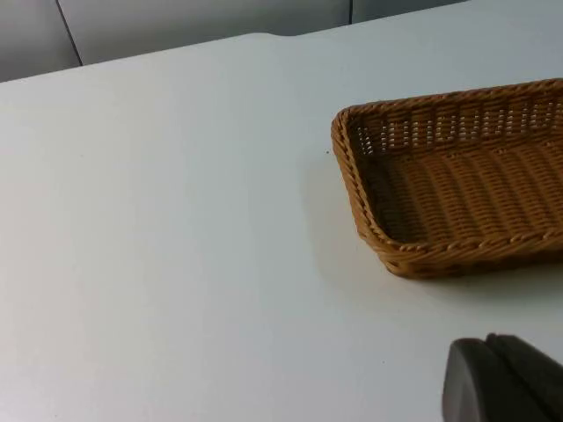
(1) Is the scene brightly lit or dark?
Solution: The scene is brightly lit.
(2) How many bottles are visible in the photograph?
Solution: There are no bottles visible in the photograph.
(3) Camera-to-basket seen at (357, 189) range? Round it.
Solution: Roughly 47cm from the viewpoint.
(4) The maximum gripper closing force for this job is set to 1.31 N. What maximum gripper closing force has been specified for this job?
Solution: 1.31 N
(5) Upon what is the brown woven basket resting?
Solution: On a smooth white surface
